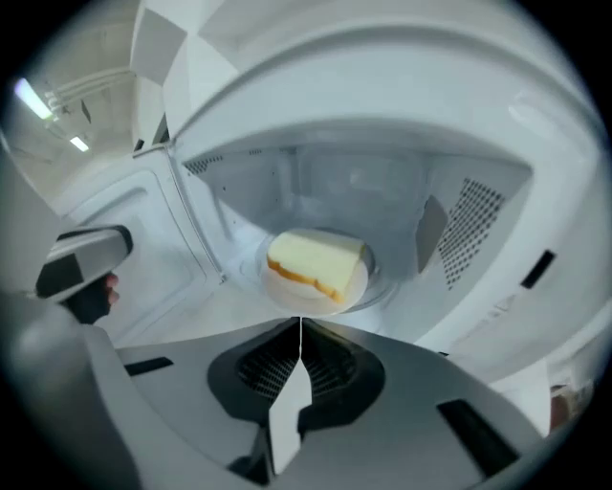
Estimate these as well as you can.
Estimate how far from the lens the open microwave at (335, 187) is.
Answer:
31.5cm
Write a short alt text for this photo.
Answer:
Bread on a plate inside an open microwave
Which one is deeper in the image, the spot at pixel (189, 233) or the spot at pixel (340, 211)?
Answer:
The spot at pixel (340, 211)
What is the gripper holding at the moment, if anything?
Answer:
The gripper doesn't appear to be holding anything.
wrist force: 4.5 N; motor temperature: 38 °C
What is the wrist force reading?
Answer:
4.5 N
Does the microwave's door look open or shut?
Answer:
The microwave's door is open.
